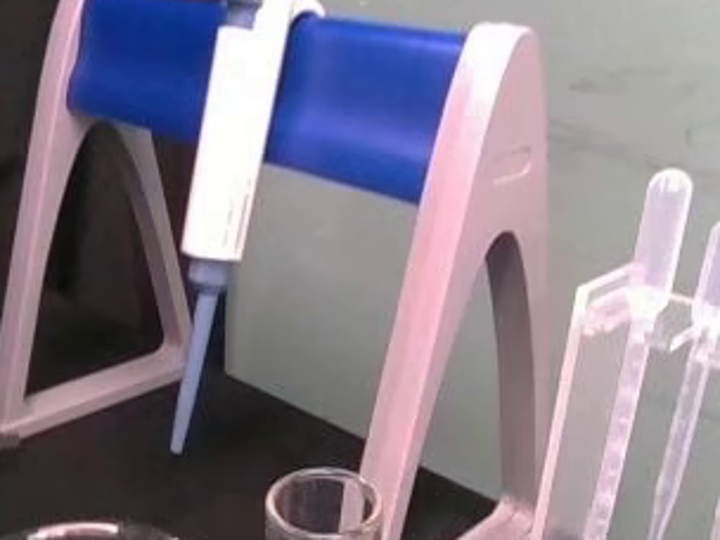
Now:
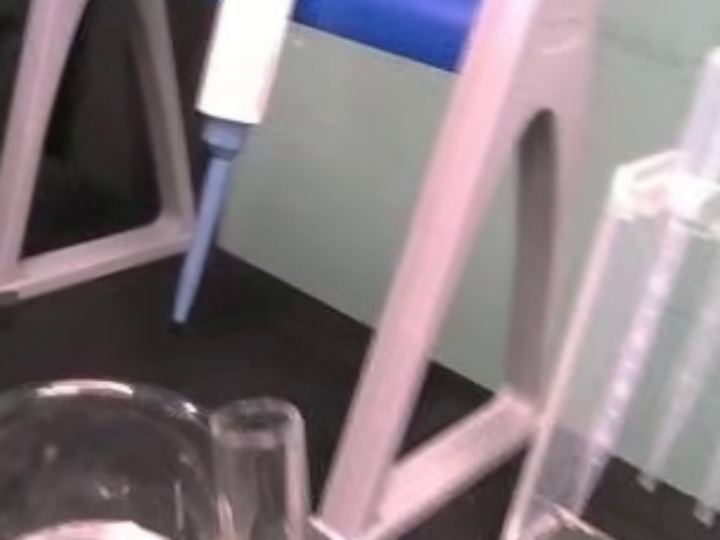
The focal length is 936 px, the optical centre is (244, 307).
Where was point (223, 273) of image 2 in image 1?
[224, 396]
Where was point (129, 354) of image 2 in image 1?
[130, 484]
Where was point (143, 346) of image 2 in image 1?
[143, 476]
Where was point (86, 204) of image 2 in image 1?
[92, 336]
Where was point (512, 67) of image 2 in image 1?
[467, 198]
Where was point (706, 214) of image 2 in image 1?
[664, 324]
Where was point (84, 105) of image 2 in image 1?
[89, 238]
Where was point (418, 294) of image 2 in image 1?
[398, 416]
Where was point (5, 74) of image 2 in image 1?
[12, 214]
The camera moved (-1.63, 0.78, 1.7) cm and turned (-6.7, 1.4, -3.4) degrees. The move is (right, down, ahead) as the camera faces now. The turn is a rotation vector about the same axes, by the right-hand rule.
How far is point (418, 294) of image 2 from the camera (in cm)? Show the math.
Match in image 1: (398, 416)
Lens distortion: small
Corrected for the turn = (398, 416) rotated by (6.7, -1.4, 3.4) degrees = (370, 314)
Disparity in x = 370 − 418 = -48 px
Pixels from centre = 370 − 244 = 126 px
Depth = (focal length × move right − pixels from centre × move ahead) ÷ disparity = (936 × (-1.63) − 126 × 1.7) ÷ (-48) = (-1525.68 − 214.2) ÷ (-48) = -1739.88 ÷ (-48) = 36.2 cm
